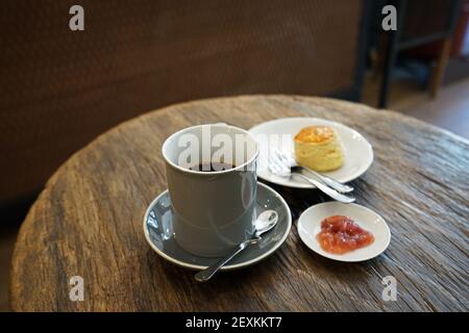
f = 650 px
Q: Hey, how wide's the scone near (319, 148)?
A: 2.5 inches
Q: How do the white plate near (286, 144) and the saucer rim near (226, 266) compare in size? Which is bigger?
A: The white plate
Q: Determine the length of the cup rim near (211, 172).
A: 3.7 inches
